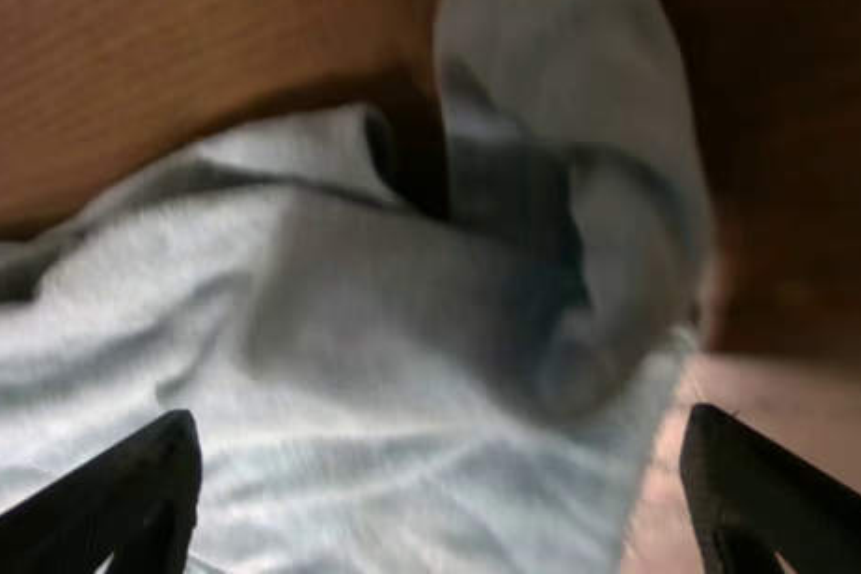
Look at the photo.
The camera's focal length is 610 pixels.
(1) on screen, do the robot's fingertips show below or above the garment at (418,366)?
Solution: below
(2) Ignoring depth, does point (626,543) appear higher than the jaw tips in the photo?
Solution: no
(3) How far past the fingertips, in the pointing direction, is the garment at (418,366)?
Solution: about 1.7 cm
